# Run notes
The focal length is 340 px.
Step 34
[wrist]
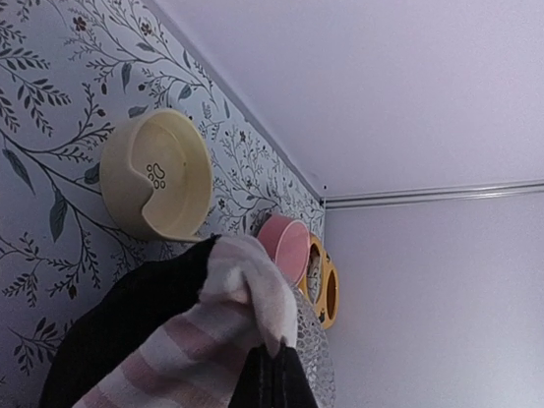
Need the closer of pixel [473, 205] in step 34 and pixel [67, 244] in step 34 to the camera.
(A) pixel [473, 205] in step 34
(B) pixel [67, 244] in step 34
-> B
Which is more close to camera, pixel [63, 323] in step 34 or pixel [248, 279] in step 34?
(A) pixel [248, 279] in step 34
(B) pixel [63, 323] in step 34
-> A
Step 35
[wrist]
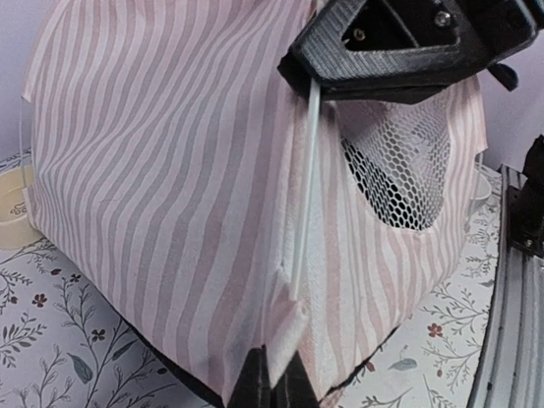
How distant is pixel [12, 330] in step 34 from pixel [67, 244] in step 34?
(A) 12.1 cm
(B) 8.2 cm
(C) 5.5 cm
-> B
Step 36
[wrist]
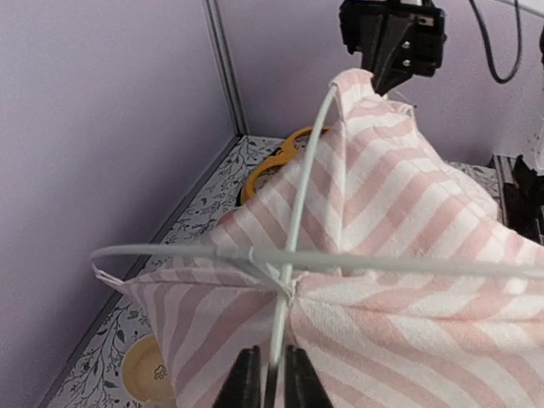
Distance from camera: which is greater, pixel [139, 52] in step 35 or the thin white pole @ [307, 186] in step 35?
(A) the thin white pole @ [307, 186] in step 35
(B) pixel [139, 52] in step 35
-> B
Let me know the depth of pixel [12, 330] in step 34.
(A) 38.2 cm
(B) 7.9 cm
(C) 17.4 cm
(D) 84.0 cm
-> C
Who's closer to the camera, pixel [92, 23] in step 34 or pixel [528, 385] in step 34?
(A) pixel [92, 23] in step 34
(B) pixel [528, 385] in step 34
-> A
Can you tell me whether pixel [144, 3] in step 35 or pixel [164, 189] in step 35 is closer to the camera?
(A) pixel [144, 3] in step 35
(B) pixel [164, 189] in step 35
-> B
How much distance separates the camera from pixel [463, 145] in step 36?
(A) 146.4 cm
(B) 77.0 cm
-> B
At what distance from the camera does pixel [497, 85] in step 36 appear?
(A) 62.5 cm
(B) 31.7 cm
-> A
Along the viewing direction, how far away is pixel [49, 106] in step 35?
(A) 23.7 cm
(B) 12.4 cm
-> A
